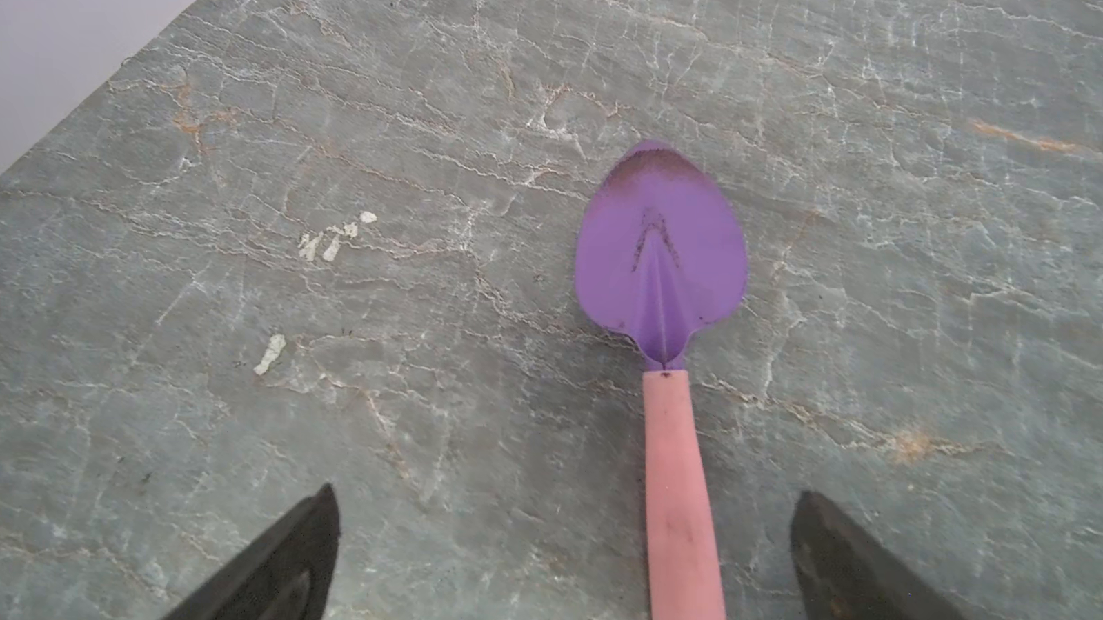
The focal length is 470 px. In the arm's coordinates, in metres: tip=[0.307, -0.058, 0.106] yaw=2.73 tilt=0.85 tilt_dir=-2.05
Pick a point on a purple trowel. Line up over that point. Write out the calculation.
Purple trowel: at (662, 254)
Where the gripper would land: (532, 492)
Error right in the picture ≈ 0.051 m
Error up in the picture ≈ 0.083 m
Picture right, in the arm's axes = (cos(yaw), sin(yaw)) = (cos(2.73), sin(2.73)) = (-0.916, 0.400)
Picture up, in the arm's axes = (-sin(yaw), cos(yaw)) = (-0.400, -0.916)
Move = error right * picture right + error up * picture up = 0.051 * (-0.916, 0.400) + 0.083 * (-0.400, -0.916) = (-0.080, -0.056) m
Goal = tip + move = (0.307, -0.058) + (-0.080, -0.056) = (0.227, -0.114) m
Length of the move = sqrt((-0.080)^2 + (-0.056)^2) = 0.098 m
Already lined up (within 0.02 m)? 0.098 >= 0.02, so no
